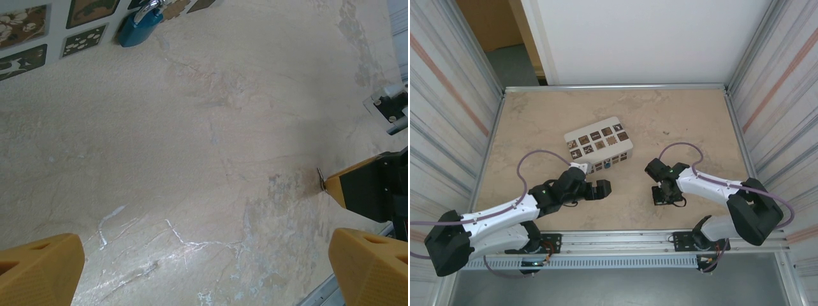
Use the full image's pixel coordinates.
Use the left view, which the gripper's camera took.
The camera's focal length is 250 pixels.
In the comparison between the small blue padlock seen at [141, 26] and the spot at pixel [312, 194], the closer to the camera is the small blue padlock seen at [141, 26].
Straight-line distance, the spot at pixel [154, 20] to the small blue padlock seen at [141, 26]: 0.9 centimetres.
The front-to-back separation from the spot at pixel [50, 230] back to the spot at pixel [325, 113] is 18.6 centimetres.
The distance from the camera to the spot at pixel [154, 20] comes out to 15.3 centimetres.
